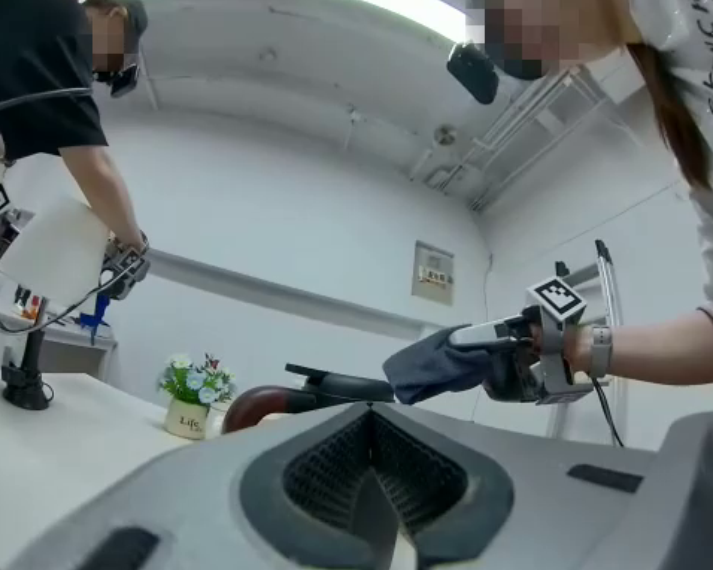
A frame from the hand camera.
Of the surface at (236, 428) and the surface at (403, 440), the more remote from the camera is the surface at (236, 428).
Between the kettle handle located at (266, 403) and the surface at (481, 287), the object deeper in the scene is the surface at (481, 287).
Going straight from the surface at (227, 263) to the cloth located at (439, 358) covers 1.71 meters.
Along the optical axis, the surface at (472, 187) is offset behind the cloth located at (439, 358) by 2.19 meters.
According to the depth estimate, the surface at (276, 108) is 1.91 meters from the camera.
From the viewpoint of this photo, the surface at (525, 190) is 1.97 meters away.
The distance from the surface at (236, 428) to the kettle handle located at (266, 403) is 0.03 meters.
